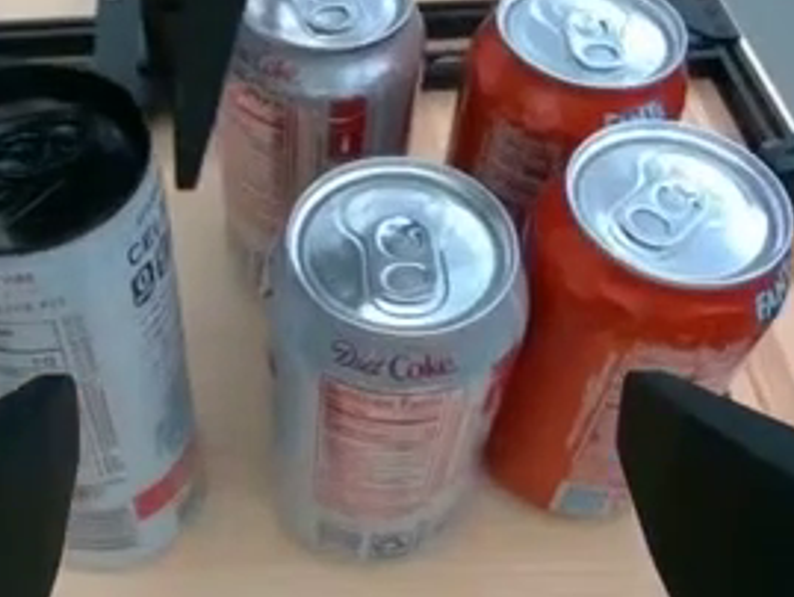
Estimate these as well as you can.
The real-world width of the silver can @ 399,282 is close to 57 mm.
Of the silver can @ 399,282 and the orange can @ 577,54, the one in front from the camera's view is the silver can.
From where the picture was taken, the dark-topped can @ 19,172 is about 203 mm away.
